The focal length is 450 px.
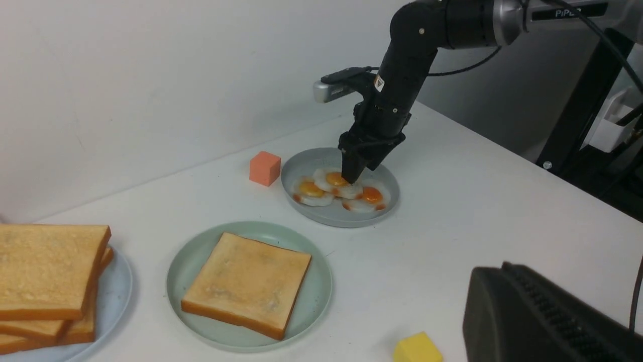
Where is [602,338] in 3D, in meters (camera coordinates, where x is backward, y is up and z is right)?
(-0.089, -0.030, 0.054)

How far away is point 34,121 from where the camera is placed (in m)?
0.512

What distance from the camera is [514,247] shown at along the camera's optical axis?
66.4 centimetres

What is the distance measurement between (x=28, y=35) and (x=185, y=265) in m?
0.292

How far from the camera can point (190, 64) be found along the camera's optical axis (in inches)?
23.98

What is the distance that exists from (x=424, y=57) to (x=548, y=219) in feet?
1.286

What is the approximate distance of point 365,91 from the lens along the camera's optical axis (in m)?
0.572

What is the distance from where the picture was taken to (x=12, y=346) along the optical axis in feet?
1.379

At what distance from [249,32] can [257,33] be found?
0.044 ft

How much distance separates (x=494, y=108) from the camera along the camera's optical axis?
1405mm

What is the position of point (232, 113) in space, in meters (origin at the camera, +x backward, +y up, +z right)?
(-0.704, 0.114, -0.142)

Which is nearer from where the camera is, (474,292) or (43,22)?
(474,292)

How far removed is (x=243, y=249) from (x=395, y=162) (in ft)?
1.187

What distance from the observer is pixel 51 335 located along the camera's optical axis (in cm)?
41.6

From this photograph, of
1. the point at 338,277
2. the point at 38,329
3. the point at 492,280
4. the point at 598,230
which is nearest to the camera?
the point at 492,280

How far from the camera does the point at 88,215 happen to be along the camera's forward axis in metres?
0.591

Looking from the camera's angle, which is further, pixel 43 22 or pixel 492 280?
pixel 43 22

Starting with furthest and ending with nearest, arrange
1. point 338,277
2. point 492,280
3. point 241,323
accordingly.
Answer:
point 338,277 > point 241,323 > point 492,280

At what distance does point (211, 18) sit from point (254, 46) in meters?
0.086

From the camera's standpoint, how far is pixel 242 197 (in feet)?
2.182

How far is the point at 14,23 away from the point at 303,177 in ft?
1.341

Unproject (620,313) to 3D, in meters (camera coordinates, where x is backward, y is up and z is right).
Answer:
(-0.586, -0.164, 0.382)

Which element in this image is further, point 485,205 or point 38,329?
point 485,205
